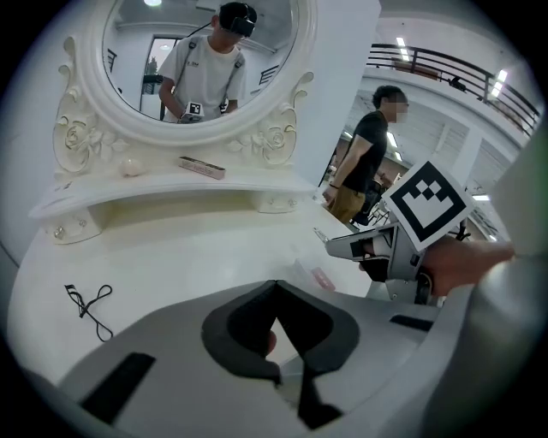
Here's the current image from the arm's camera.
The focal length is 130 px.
Measured from the camera, the point at column 382, row 218 is 320 cm away.
The point at column 211, row 275 sits 18 cm from the camera.
Comparing the point at column 195, row 244 with the point at column 291, row 134, the nearer to the camera is the point at column 195, row 244.
From the lens, the point at column 264, row 251 is about 26 cm away.
